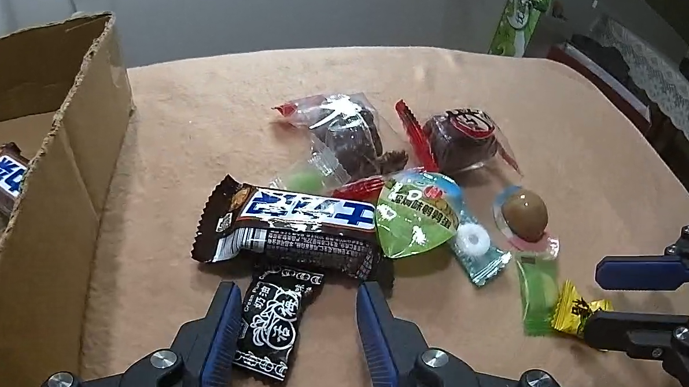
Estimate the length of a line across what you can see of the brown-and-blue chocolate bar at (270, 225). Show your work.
Physical size: about 7.2 cm
Edge pixels: (200, 217), (376, 238)
Apparent size = sqrt((376 - 200)^2 + (238 - 217)^2) = 177 px
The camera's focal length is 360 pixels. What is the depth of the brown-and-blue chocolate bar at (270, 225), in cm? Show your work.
Distance from the camera = focal length * physical size / apparent size = 360 * 7.2 / 177 = 14.6 cm
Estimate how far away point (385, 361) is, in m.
0.078
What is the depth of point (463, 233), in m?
0.159
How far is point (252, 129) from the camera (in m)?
0.198
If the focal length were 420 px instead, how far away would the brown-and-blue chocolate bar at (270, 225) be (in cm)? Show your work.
Distance from the camera = focal length * physical size / apparent size = 420 * 7.2 / 177 = 17.1 cm
